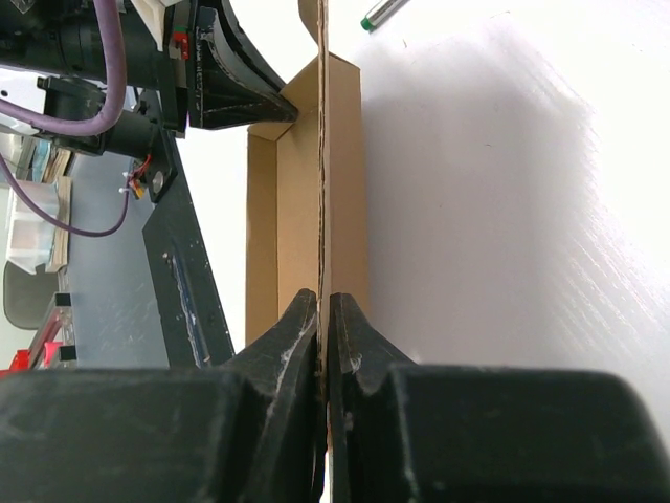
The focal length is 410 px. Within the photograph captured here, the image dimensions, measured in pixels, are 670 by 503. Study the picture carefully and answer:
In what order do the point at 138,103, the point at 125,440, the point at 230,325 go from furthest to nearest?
1. the point at 138,103
2. the point at 230,325
3. the point at 125,440

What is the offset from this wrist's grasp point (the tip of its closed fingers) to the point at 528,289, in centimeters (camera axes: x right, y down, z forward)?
(10.8, 0.4, 7.2)

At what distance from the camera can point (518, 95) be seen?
23.4cm

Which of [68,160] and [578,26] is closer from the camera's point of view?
[578,26]

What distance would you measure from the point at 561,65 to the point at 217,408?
0.836 ft

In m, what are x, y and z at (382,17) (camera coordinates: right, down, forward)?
(0.038, -0.175, 0.309)

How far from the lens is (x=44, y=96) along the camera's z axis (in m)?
0.469

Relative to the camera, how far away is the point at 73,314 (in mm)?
827

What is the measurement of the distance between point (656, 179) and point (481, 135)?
0.093 meters

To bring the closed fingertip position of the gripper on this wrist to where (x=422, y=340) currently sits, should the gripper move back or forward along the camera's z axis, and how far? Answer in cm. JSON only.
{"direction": "forward", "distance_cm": 11.4}

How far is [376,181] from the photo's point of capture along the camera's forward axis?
0.990 feet

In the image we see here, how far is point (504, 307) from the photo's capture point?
0.229m

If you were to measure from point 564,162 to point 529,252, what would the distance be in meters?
0.050

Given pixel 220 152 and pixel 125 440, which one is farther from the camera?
pixel 220 152

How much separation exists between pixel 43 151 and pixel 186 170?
75.6cm

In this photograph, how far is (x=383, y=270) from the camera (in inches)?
11.41

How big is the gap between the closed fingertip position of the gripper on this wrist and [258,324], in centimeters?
20.2

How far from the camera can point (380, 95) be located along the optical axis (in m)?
0.307

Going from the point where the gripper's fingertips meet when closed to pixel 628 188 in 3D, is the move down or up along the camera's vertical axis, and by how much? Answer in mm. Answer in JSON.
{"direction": "up", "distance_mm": 47}

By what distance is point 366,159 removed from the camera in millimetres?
311

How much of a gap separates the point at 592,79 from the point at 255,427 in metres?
0.246

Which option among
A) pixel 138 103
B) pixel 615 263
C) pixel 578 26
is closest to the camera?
pixel 615 263

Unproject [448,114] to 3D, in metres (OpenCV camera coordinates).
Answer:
(0.075, -0.086, 0.265)

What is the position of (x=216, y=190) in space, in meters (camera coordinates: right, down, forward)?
(-0.133, -0.066, 0.469)

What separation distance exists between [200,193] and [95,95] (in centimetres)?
18.1

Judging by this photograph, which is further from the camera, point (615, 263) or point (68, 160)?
point (68, 160)

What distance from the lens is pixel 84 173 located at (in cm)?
86.3
